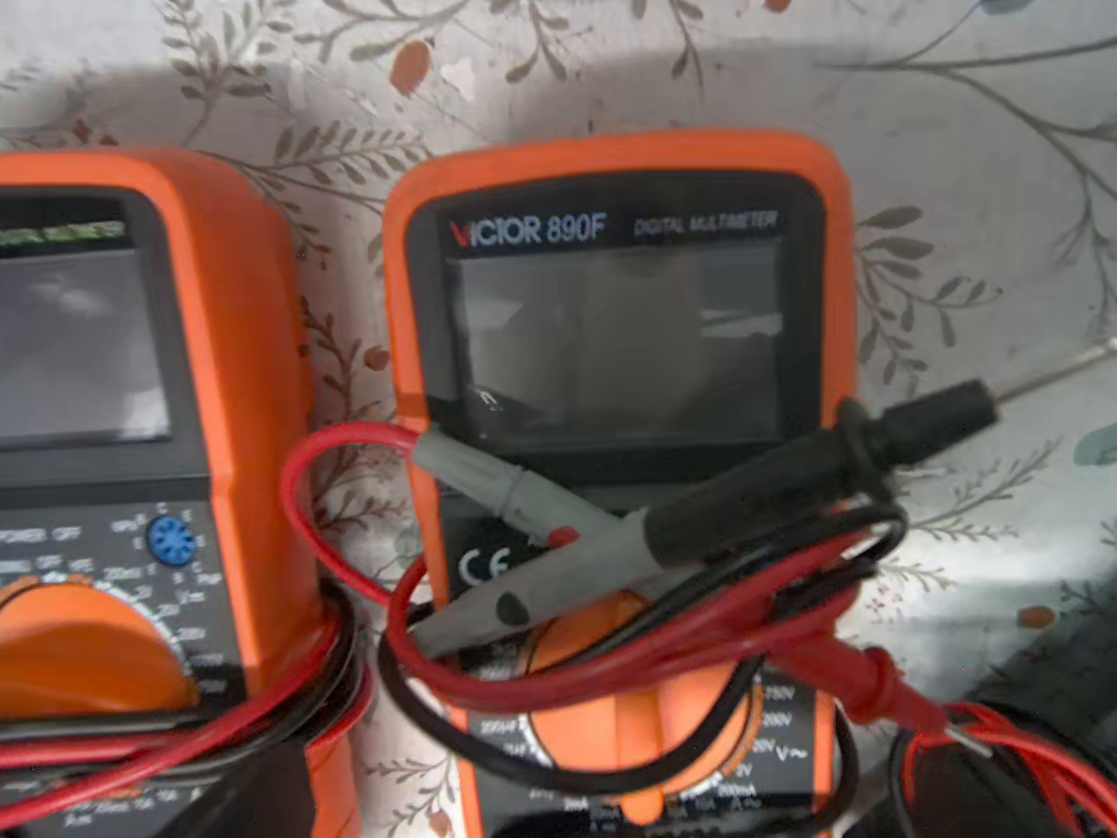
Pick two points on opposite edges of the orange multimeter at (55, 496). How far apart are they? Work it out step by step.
Physical span: about 9.5 cm
Opposite edges: (29, 154), (70, 692)
Span in pixels = sqrt((70 - 29)^2 + (692 - 154)^2) = 540 px
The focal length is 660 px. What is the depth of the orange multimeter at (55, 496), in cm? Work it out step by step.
Distance from the camera = focal length * physical span / span in pixels = 660 * 9.5 / 540 = 11.6 cm
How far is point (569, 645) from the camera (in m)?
0.112
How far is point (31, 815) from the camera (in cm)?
11.7
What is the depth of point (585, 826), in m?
0.133
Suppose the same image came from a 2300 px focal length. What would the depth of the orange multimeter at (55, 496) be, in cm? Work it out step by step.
Distance from the camera = focal length * physical span / span in pixels = 2300 * 9.5 / 540 = 40.5 cm
